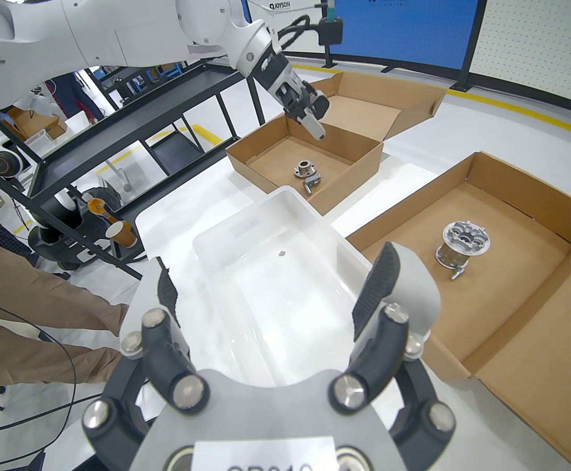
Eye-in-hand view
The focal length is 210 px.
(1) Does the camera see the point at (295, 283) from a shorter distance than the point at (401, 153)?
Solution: yes
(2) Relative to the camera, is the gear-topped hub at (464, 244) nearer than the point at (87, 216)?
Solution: yes
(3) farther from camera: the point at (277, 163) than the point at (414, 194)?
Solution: yes
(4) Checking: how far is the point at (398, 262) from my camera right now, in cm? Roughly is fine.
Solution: 8 centimeters
